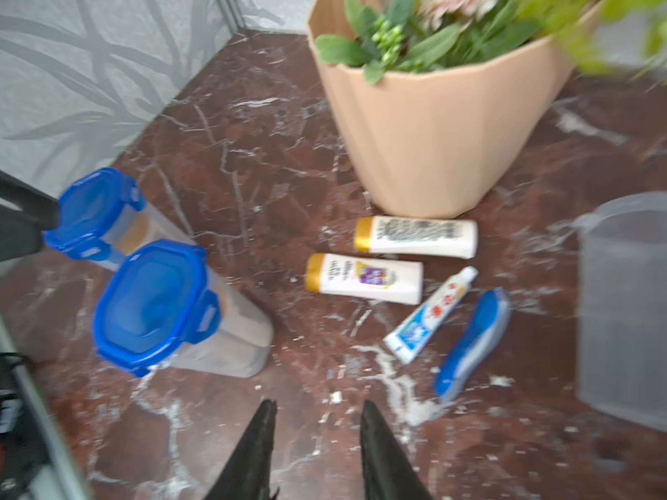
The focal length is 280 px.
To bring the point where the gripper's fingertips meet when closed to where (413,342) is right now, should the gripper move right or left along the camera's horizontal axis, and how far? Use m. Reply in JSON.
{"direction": "right", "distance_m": 0.080}

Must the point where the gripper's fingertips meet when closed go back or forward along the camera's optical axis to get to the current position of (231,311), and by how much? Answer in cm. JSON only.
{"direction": "forward", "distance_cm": 13.2}

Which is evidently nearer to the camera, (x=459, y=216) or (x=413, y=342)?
(x=413, y=342)

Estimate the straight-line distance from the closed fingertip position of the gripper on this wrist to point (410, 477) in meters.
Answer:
0.038

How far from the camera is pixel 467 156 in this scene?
22.0cm

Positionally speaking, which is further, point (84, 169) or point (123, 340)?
point (84, 169)

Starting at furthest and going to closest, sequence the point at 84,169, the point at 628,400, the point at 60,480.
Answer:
the point at 84,169
the point at 60,480
the point at 628,400

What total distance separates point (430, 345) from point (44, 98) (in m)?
0.722

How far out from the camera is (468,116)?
0.185m

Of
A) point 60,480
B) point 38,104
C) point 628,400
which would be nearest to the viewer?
point 628,400

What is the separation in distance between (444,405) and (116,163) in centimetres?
65.8

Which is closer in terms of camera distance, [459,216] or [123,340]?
[123,340]

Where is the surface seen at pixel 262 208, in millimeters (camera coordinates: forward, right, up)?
(394, -102, 55)

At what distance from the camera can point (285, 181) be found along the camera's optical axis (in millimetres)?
408

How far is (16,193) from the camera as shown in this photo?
129mm

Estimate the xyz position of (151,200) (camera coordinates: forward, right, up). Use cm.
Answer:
(45.6, -30.9, 7.8)

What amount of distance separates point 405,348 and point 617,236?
0.727 feet

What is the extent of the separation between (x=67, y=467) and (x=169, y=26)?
737 millimetres

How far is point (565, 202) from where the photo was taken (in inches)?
12.16

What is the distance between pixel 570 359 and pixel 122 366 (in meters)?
0.341

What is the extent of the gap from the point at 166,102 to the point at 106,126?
5.52 inches

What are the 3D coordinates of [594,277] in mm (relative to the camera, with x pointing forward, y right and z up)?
(272, 236, -23)

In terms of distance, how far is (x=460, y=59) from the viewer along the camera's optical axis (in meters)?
0.191

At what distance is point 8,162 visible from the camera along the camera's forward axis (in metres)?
0.459

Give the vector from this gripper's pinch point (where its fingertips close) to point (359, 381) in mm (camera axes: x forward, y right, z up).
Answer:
(178, 30, -67)

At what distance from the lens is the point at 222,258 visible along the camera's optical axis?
0.371 metres

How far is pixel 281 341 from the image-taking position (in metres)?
0.305
